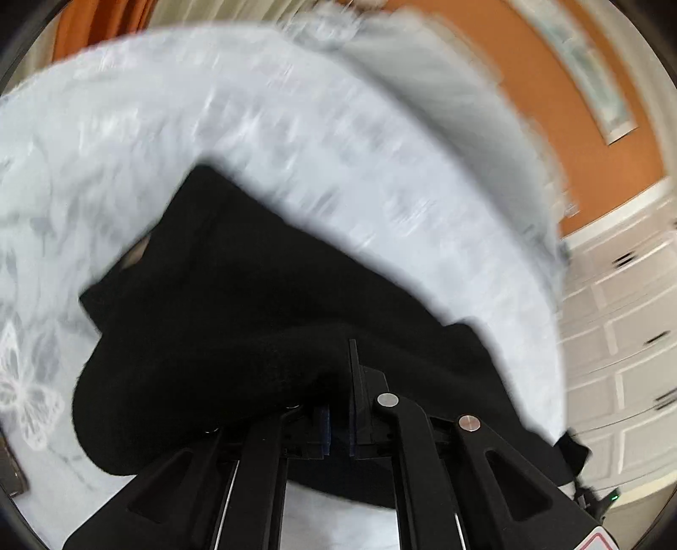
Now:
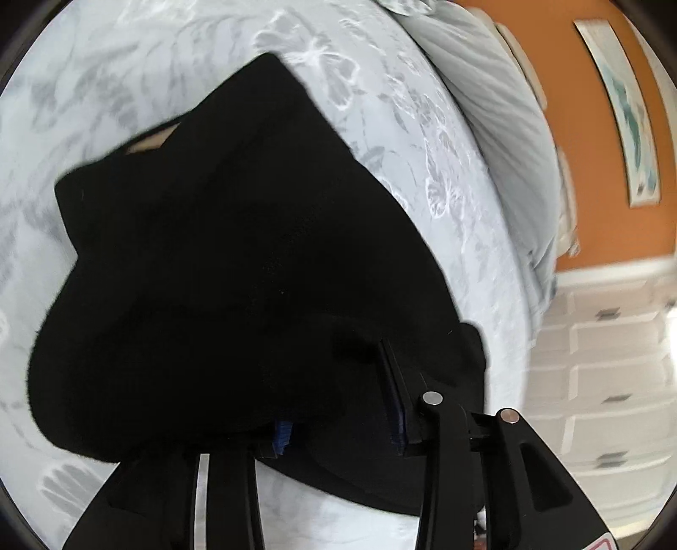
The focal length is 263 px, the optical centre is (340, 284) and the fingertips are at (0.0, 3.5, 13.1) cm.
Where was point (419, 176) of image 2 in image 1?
[376, 204]
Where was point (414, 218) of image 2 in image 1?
[377, 247]
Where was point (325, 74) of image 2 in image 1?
[261, 145]
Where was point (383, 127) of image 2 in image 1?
[330, 171]
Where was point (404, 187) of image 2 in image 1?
[362, 220]
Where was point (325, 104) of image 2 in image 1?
[265, 177]
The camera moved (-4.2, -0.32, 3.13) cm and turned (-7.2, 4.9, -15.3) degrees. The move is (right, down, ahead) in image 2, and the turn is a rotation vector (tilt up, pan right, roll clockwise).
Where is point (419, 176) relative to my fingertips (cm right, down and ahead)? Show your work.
Same point in image 1: (376, 204)
Lens distortion: too large to triangulate
Estimated depth ≈ 28.4 cm
Right of the camera ≈ 9.4 cm
Down from the camera ≈ -12.8 cm
Offset = (right, down, depth) - fingertips = (9.4, -12.8, 28.4) - (0.0, 3.5, 13.1) = (9.4, -16.3, 15.3) cm
If I closed now, would that point be between the fingertips? no
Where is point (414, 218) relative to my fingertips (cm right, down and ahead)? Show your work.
Same point in image 1: (377, 247)
Lens distortion: too large to triangulate
Estimated depth ≈ 25.8 cm
Right of the camera ≈ 7.7 cm
Down from the camera ≈ -6.8 cm
Offset = (right, down, depth) - fingertips = (7.7, -6.8, 25.8) - (0.0, 3.5, 13.1) = (7.7, -10.3, 12.7) cm
If I closed now, would that point be between the fingertips? no
